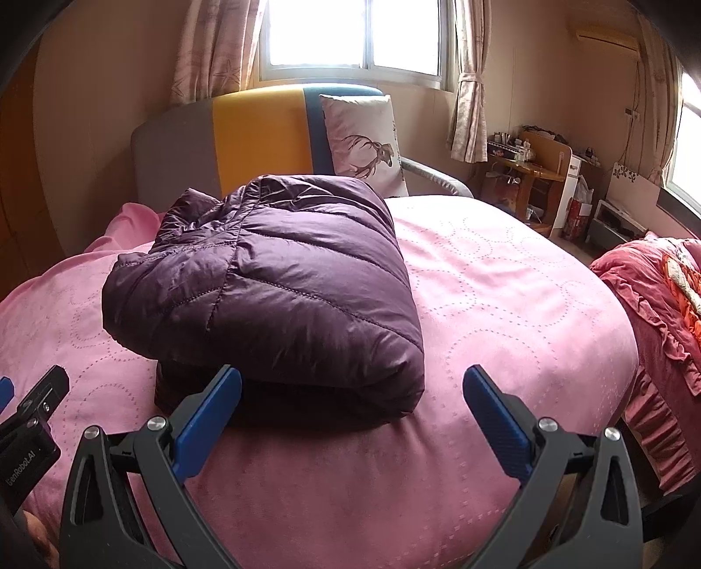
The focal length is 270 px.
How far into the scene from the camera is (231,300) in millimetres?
131

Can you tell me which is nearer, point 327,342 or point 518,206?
point 327,342

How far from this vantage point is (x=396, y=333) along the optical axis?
0.165 meters

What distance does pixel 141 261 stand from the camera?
0.130 m

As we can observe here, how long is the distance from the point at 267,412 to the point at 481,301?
267 mm

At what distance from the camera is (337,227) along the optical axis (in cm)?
22.0

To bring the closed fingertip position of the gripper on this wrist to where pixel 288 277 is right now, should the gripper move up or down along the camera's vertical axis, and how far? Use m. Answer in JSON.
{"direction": "up", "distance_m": 0.045}

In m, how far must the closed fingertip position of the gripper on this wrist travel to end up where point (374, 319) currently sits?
0.040

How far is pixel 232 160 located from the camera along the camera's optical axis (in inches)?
34.05

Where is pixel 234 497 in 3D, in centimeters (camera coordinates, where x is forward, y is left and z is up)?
(13.4, 8.1, -14.4)

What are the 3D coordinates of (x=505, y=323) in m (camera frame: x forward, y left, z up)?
(0.268, -0.177, -0.035)

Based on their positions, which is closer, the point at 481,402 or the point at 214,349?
the point at 481,402

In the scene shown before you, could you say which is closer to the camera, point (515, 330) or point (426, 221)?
point (515, 330)

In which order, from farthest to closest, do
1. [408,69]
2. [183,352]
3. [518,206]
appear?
1. [518,206]
2. [408,69]
3. [183,352]

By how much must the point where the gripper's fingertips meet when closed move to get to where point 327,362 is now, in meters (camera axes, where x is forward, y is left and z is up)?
(0.011, 0.013, -0.001)

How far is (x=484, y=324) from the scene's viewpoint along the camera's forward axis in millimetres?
269

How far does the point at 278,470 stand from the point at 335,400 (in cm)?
7.1

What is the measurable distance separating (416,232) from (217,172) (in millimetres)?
833

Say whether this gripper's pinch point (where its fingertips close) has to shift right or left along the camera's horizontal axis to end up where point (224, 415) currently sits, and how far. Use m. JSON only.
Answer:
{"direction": "left", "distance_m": 0.053}

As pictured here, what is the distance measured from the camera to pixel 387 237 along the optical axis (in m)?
0.252

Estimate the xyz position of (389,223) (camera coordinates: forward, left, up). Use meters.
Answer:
(0.300, -0.045, 0.080)

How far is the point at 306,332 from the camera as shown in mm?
137

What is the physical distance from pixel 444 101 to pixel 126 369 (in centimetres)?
187.1

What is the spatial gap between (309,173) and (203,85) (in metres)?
0.667

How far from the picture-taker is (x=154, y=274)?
4.99 inches

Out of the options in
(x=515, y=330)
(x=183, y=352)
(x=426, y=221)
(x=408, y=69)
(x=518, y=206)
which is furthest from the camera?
(x=518, y=206)

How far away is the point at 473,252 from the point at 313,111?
90.3 centimetres
